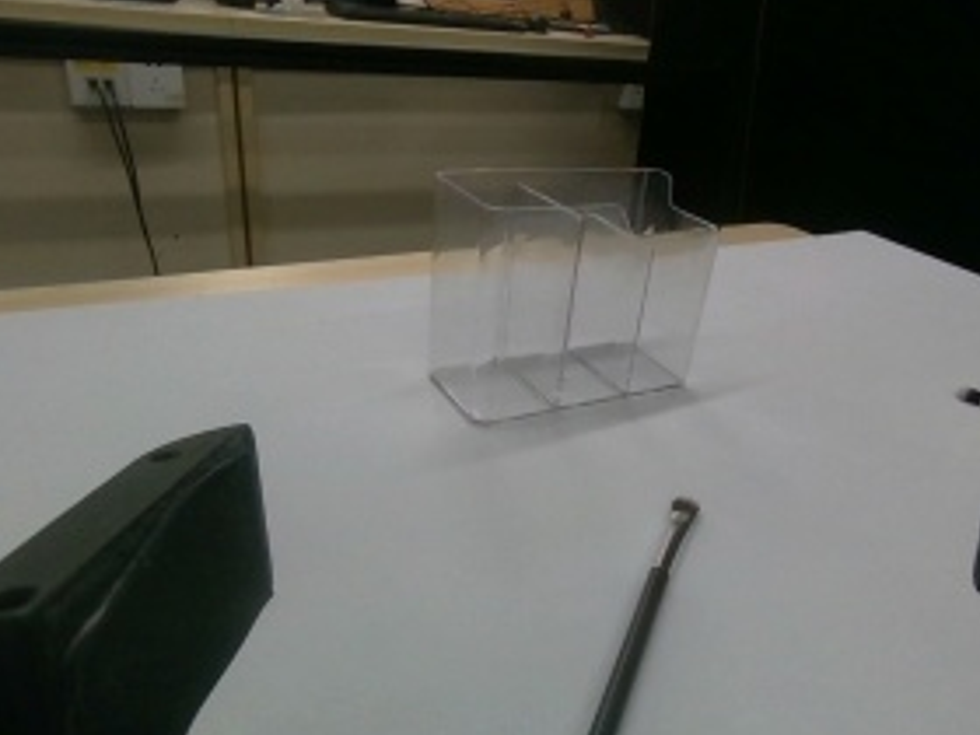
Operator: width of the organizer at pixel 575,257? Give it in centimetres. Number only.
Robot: 13.3
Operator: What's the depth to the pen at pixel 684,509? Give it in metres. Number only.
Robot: 0.306
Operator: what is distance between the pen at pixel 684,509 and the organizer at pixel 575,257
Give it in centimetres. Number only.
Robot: 11.4
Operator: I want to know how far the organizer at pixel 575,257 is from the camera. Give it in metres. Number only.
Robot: 0.323
